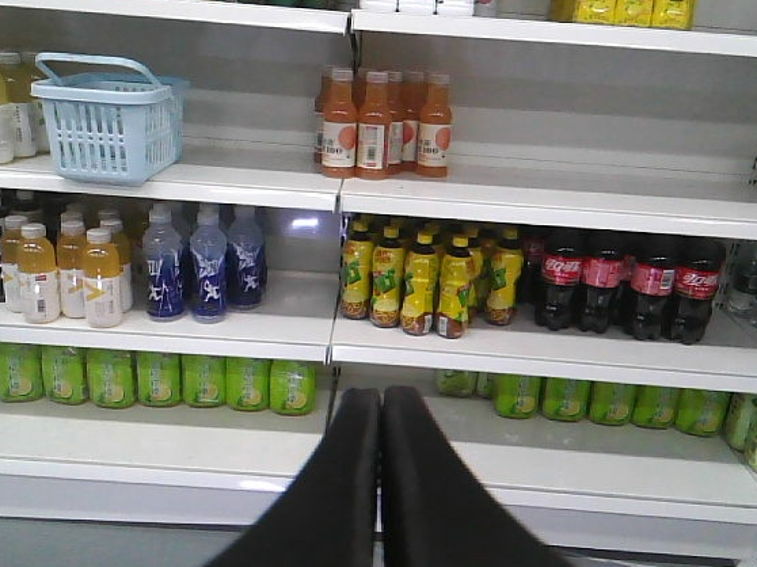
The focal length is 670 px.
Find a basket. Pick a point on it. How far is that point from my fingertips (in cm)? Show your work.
Where the fingertips would meet: pixel (378, 436), depth ≈ 12.0 cm
Basket: pixel (103, 120), depth ≈ 107.4 cm
Forward = object depth - fingertip depth = 107.4 - 12.0 = 95.4 cm
Right of the fingertips ≈ -43.5 cm
Down from the fingertips ≈ -26.7 cm
Total distance = √(forward² + right² + down²) = √(95.4² + (-43.5)² + (-26.7)²) = 108.2 cm
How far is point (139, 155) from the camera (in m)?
1.107
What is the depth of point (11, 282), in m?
1.285
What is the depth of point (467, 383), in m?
1.410
